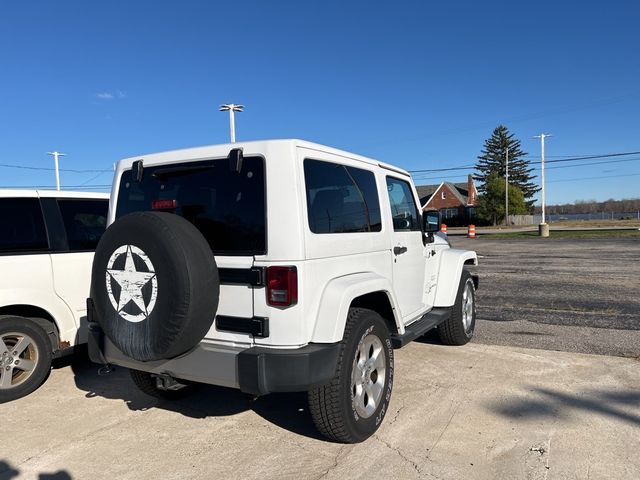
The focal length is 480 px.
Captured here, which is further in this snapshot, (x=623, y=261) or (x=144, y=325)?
(x=623, y=261)

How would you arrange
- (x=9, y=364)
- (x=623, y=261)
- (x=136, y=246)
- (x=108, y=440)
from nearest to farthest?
(x=136, y=246) < (x=108, y=440) < (x=9, y=364) < (x=623, y=261)

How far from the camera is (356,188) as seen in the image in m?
3.82

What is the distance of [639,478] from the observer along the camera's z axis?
2875mm

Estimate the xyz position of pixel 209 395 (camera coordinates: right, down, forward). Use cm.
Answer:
(-103, 145, 448)

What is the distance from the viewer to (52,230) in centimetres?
479

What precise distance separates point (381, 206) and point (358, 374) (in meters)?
1.45

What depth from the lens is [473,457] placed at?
3.18 m

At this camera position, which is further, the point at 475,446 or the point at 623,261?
the point at 623,261

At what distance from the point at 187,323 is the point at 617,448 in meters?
2.97

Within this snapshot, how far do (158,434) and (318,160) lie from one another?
2393 mm

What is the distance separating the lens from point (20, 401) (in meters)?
4.37

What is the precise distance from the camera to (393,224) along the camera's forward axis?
430cm

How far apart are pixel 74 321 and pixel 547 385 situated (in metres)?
4.59

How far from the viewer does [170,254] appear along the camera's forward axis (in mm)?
2863

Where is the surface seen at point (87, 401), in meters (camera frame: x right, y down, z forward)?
(-2.12, 1.47, 4.38)

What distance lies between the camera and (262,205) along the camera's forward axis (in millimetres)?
3086

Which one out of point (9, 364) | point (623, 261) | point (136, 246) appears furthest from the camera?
point (623, 261)

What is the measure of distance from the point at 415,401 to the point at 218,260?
2.20 metres

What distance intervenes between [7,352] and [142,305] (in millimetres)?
2214

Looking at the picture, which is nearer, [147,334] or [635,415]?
[147,334]

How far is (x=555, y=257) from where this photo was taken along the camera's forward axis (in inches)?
653

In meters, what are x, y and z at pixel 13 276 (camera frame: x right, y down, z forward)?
(-2.77, 0.33, 4.35)
